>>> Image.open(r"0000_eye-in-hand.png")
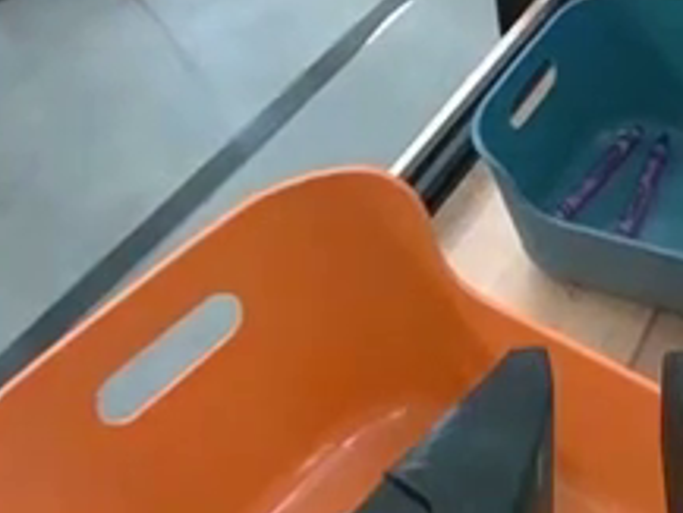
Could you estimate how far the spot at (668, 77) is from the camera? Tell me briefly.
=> Around 49.9 centimeters.
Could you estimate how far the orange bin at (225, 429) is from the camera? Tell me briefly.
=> 39.5 centimeters from the camera.
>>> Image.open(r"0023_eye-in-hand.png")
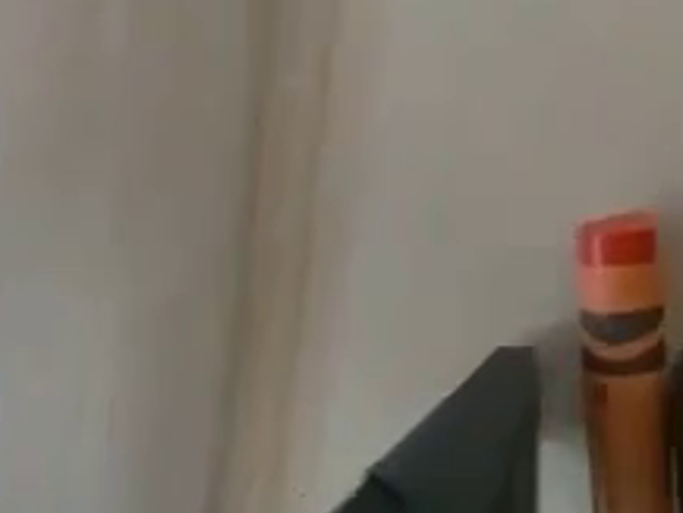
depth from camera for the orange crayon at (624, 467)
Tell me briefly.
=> Close to 9.5 centimeters.
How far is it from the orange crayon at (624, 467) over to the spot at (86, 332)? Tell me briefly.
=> Looks like 6.0 centimeters.
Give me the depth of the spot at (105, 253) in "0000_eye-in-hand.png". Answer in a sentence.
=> The depth is 194.6 centimeters.
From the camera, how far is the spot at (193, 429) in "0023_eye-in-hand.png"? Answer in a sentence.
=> It's about 11.7 centimeters away.
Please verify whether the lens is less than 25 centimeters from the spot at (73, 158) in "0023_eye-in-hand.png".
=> yes
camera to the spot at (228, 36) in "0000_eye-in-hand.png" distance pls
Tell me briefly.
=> 240.3 centimeters from the camera.
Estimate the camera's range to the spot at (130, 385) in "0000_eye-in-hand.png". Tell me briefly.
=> Roughly 37.9 centimeters from the viewpoint.
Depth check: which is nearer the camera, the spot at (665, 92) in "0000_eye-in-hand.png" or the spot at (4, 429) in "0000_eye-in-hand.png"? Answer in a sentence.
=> The spot at (4, 429) in "0000_eye-in-hand.png" is closest.
